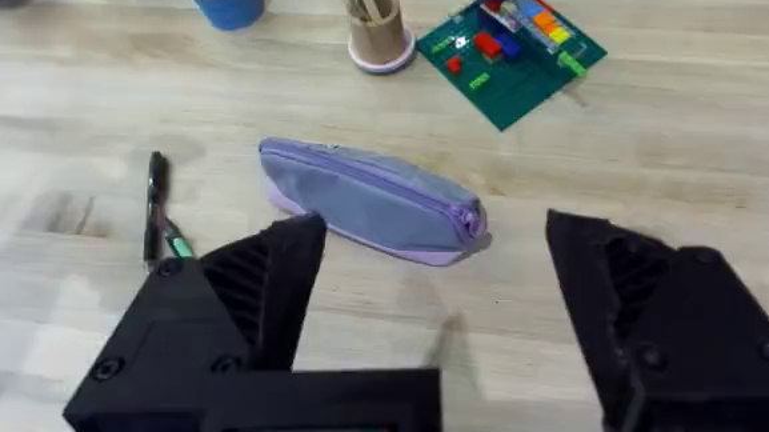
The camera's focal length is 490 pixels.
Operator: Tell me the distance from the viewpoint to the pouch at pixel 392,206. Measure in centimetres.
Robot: 41 centimetres
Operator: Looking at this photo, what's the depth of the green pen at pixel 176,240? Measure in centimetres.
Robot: 50 centimetres
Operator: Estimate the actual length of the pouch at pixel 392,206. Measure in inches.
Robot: 8 inches
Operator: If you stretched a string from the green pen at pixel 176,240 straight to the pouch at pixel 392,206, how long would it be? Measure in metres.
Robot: 0.25 metres
